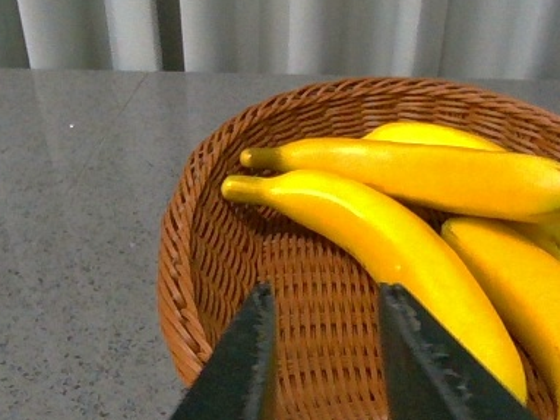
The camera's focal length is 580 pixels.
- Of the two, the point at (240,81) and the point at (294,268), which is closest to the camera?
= point at (294,268)
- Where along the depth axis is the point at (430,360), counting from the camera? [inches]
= 3.1
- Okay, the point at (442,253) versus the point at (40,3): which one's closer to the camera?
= point at (442,253)
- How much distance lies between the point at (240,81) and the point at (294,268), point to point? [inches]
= 12.5
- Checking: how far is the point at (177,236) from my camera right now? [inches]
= 10.7
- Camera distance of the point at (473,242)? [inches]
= 12.3
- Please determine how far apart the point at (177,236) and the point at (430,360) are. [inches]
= 8.0
